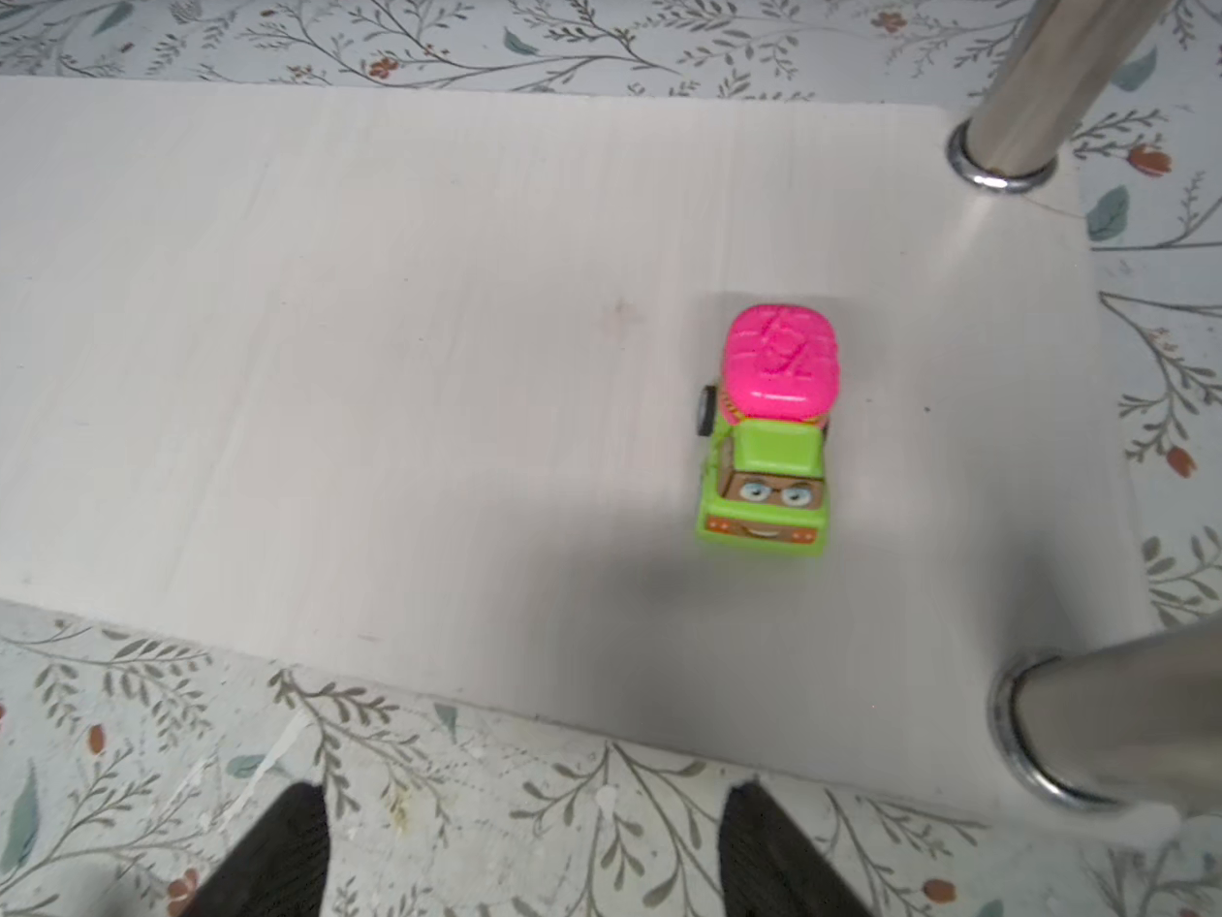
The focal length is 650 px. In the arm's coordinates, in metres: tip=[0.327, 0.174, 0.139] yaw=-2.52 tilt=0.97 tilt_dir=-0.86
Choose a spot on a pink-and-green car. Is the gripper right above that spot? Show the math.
Pink-and-green car: at (768, 401)
Spot straight below the gripper: (570, 819)
Error right in the image ≈ 0.054 m
Error up in the image ≈ 0.077 m
Image right, in the arm's axes = (cos(yaw), sin(yaw)) = (cos(-2.52), sin(-2.52)) = (-0.813, -0.582)
Image up, in the arm's axes = (-sin(yaw), cos(yaw)) = (0.582, -0.813)
Move = error right · image right + error up · image up = 0.054 · (-0.813, -0.582) + 0.077 · (0.582, -0.813) = (0.001, -0.094) m
Goal = tip + move = (0.327, 0.174) + (0.001, -0.094) = (0.328, 0.080) m
Length of the move = √(0.001² + (-0.094)²) = 0.094 m
Lined up (within 0.02 m)? 0.094 ≥ 0.02, so no
